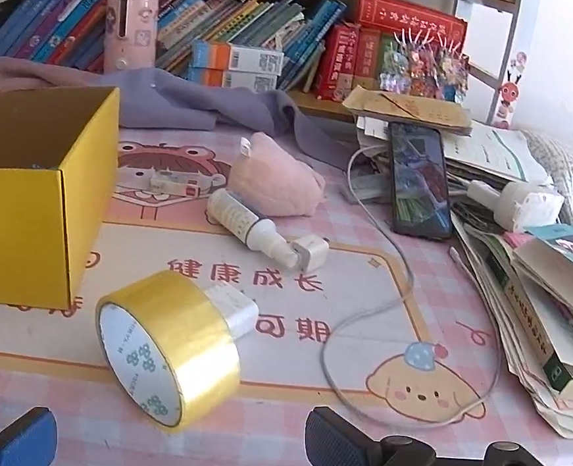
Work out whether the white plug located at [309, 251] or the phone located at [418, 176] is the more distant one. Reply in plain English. Of the two, the white plug located at [309, 251] and the phone located at [418, 176], the farther is the phone.
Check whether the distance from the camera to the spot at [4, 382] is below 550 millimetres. Yes.
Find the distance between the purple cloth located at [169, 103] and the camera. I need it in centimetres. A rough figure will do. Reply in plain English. The range from the camera to the purple cloth located at [169, 103] is 69 centimetres.
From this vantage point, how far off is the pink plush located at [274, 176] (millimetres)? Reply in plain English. In camera coordinates, the pink plush located at [274, 176] has a depth of 485 millimetres.
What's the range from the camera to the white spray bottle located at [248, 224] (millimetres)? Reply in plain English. Along the camera's viewing axis, the white spray bottle located at [248, 224] is 449 millimetres out.
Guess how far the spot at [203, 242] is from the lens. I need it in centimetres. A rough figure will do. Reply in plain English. The depth of the spot at [203, 242] is 46 centimetres.
